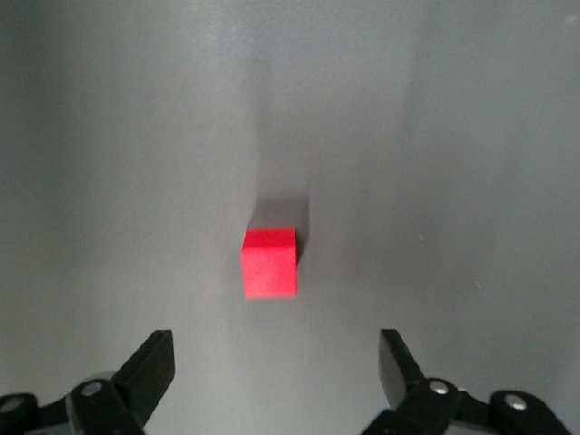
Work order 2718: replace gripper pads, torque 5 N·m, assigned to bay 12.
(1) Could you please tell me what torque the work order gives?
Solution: 5 N·m
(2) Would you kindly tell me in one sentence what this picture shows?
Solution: A red cube sits on a plain grey surface, with two black gripper fingers reaching in from the bottom corners.
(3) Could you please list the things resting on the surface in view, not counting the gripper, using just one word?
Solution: Cube
(4) how far away is the red cube at (x=269, y=262) from point (x=76, y=364)
[centimetres] Format: JSON
Solution: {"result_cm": 20.6}
(5) farther from camera: point (x=37, y=82) or point (x=76, y=364)? Format: JSON
Solution: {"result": "point (x=76, y=364)"}
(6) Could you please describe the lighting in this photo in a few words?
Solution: Somewhat dim, with soft shadows
(7) Looking at this photo, would you say the red cube at (x=269, y=262) is nearer to the camera than point (x=182, y=391)? Format: JSON
Solution: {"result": true}
